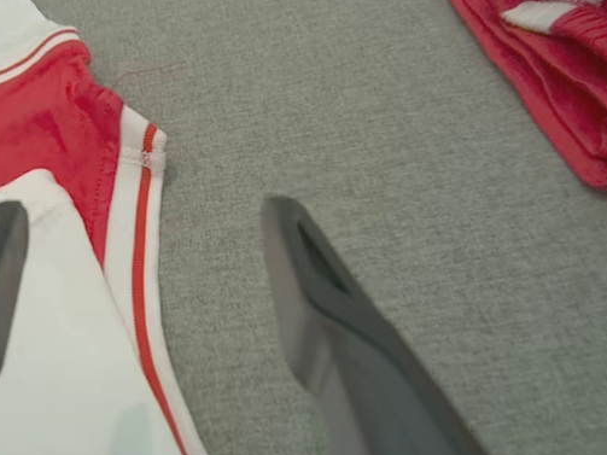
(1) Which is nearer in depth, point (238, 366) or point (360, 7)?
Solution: point (238, 366)
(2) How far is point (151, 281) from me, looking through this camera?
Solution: 0.176 m
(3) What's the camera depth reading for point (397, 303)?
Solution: 0.179 m
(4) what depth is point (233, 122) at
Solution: 0.218 m
